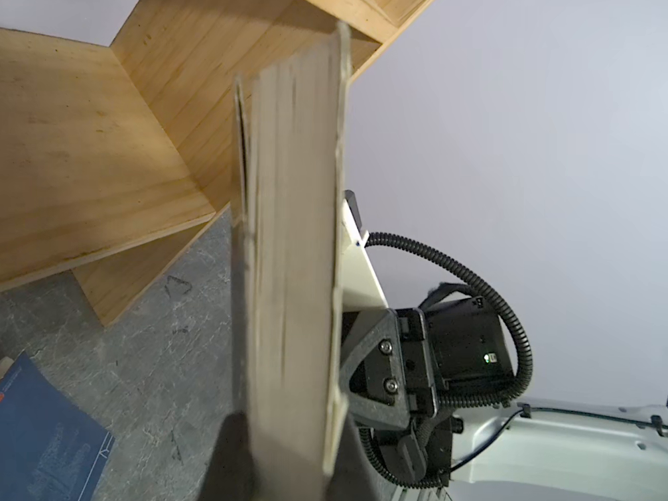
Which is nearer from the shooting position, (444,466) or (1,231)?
(1,231)

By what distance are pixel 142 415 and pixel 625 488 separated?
0.436m

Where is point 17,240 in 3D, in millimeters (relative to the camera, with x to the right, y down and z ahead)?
(-185, -5, 241)

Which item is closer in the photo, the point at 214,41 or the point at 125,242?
the point at 125,242

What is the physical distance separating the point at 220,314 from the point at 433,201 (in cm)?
39.8

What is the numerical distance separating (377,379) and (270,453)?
212 millimetres

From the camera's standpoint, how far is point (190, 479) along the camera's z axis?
1.635 ft

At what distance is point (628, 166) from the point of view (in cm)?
69.1

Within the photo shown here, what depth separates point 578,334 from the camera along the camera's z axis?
76.9 centimetres

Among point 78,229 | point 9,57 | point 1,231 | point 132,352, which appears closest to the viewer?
point 1,231

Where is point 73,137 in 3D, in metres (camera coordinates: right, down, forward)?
(-0.200, -0.081, 0.313)

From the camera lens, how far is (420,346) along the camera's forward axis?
0.314 m

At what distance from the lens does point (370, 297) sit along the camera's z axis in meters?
0.304

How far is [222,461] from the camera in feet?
0.263

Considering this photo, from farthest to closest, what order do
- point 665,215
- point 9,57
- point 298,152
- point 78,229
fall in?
1. point 665,215
2. point 9,57
3. point 78,229
4. point 298,152

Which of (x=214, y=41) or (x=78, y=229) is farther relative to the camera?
(x=214, y=41)

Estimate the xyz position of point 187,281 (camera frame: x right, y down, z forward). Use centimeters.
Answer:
(-21.5, 3.9, 63.9)

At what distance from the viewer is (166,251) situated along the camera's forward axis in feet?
1.444

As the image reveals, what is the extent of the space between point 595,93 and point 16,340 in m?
0.792

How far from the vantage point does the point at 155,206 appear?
347 mm

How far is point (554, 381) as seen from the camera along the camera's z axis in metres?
0.799

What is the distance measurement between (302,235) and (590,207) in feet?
2.469

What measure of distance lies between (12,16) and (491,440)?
0.657 metres
